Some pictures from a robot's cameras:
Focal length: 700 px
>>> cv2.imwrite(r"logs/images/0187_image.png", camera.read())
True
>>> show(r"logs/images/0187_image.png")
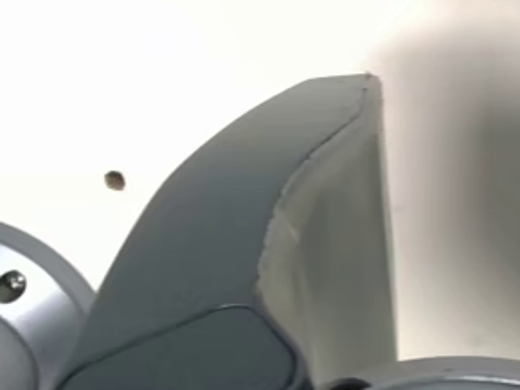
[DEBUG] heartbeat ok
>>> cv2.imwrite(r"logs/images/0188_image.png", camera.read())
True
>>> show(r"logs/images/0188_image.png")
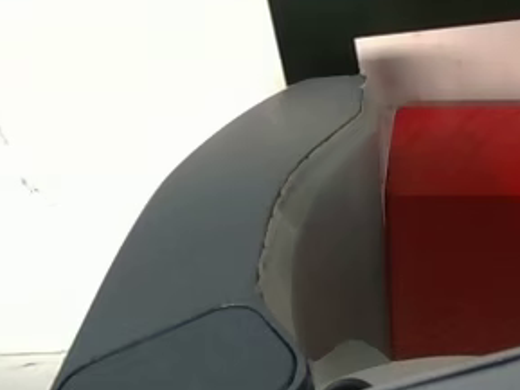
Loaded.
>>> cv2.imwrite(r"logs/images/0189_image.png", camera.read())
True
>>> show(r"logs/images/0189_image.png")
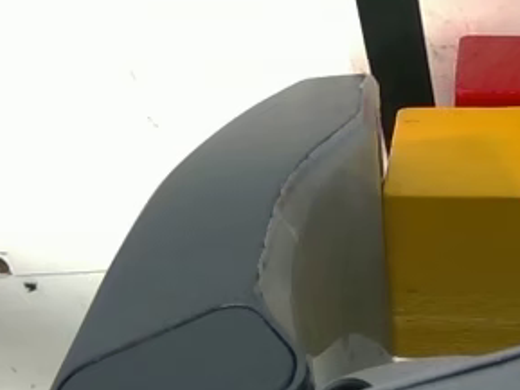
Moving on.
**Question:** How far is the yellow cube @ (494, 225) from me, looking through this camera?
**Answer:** I'd say 12 cm.

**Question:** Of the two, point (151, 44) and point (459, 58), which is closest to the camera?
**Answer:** Point (459, 58) is in front.

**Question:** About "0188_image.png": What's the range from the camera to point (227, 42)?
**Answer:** Its depth is about 17 cm.

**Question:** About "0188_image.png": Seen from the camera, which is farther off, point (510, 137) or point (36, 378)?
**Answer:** point (36, 378)

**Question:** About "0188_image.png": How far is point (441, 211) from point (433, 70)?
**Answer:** The distance is about 5 cm.

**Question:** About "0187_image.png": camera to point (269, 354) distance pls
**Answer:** Around 7 cm.

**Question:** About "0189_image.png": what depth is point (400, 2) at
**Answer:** Somewhere near 20 cm.

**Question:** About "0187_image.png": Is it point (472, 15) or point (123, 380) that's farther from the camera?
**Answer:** Point (472, 15), it's more distant.

